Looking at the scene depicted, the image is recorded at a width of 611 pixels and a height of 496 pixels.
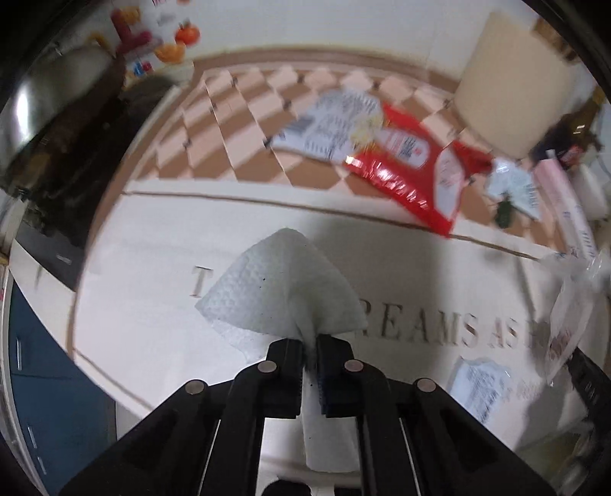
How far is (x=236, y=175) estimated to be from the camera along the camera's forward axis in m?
0.29

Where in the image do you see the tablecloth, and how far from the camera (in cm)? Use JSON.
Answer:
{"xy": [145, 305], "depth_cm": 22.9}

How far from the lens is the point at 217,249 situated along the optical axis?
0.815ft

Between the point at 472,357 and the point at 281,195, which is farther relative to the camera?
the point at 281,195

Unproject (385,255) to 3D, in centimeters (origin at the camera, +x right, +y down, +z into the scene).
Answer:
(7.8, -0.5, 23.4)

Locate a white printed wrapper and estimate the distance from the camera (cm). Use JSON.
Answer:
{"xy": [328, 122], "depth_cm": 31.2}

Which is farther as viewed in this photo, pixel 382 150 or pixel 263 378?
pixel 382 150

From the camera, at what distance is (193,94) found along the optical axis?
386mm

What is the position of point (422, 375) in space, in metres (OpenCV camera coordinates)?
(0.109, 0.111, 0.188)

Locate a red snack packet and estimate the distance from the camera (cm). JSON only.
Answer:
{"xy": [412, 167], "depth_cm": 27.0}

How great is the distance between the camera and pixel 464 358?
189mm

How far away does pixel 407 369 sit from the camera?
192mm

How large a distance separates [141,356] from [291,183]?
28.0 centimetres

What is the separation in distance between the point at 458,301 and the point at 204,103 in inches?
21.49

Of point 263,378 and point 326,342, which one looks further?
point 326,342

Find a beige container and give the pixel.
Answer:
[511, 80]

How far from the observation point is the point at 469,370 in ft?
0.60

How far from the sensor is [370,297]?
0.722 feet

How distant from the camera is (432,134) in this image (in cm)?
29.8

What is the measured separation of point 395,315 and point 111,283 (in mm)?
360

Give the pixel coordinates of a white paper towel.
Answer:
[280, 293]

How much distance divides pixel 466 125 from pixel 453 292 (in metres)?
0.29
